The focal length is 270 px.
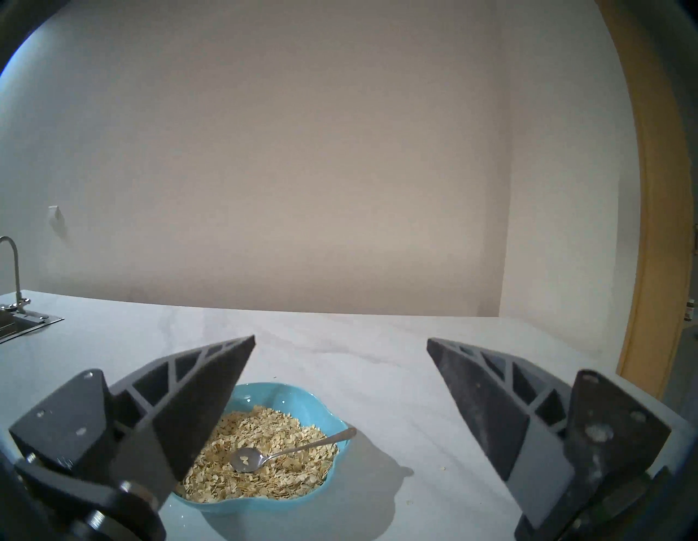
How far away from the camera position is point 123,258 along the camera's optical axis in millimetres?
1088

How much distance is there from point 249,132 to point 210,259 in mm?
550

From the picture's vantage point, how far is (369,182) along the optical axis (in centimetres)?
106.4

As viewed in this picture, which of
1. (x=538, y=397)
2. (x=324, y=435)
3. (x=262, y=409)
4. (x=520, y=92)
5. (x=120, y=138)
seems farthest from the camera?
(x=120, y=138)

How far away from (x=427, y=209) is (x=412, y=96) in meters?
0.47

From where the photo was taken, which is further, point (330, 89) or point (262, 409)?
point (330, 89)

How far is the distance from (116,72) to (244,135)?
80.2 cm

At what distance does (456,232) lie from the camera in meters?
1.10

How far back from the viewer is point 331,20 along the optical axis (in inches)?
37.80

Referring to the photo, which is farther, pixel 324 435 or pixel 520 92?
pixel 520 92

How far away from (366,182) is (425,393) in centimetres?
82.2

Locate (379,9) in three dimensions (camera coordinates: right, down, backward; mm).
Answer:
(147, -1105, -954)

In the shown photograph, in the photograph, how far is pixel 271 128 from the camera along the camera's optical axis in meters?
1.03

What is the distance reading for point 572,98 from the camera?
67.7 centimetres

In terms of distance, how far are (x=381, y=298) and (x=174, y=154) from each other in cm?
107.3

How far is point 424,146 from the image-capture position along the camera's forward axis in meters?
1.04

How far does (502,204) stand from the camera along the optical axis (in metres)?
1.08

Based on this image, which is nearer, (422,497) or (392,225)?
(422,497)

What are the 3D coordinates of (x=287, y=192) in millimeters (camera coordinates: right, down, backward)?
(-233, -305, -1064)

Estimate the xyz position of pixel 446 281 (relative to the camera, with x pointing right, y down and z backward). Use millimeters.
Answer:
(438, 61, -1125)

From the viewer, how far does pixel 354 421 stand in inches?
16.11

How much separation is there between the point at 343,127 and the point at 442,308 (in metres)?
0.86

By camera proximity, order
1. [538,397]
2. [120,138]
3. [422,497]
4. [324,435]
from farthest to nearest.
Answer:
1. [120,138]
2. [324,435]
3. [422,497]
4. [538,397]
